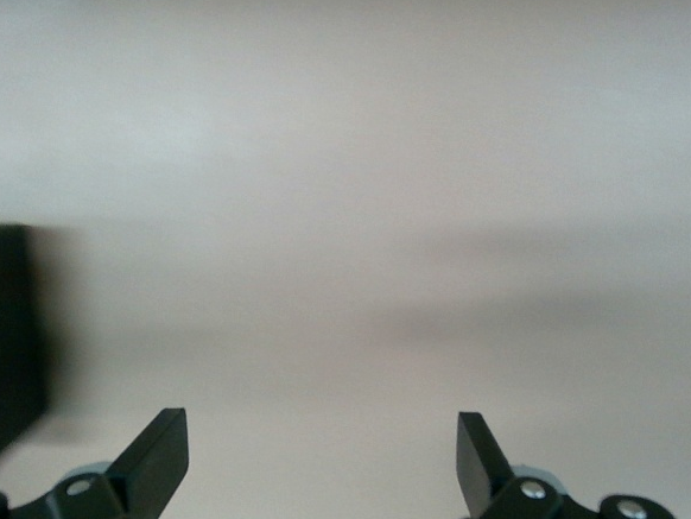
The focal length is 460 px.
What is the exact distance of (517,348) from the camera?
0.478 metres

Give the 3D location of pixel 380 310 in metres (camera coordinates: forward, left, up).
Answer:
(0.480, -0.037, -0.053)

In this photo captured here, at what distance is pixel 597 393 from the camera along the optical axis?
48.0 centimetres

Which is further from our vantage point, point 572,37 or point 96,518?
point 572,37

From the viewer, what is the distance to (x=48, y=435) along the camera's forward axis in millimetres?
531

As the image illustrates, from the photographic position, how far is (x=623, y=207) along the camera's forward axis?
0.446m

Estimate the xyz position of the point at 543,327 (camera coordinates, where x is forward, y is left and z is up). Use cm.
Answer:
(47.2, -20.6, -7.1)

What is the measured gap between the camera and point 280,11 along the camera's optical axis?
0.437 m

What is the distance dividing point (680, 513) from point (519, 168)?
0.426m

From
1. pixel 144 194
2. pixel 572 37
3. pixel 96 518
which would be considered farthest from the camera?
pixel 144 194

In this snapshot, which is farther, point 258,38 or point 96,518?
point 258,38

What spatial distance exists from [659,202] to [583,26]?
0.186 metres

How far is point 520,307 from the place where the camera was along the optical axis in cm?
47.0

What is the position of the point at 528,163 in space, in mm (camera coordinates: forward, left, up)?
(445, -180, 95)

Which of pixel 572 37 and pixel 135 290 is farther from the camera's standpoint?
pixel 135 290

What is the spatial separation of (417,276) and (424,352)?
82 mm

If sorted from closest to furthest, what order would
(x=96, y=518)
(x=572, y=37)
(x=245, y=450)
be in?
(x=96, y=518) → (x=572, y=37) → (x=245, y=450)

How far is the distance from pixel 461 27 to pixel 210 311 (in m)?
0.379

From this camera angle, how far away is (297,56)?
0.443 meters

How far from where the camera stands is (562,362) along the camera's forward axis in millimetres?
477

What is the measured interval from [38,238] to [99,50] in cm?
20.5

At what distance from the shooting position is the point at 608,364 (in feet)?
1.555

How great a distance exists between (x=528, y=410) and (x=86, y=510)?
0.476m
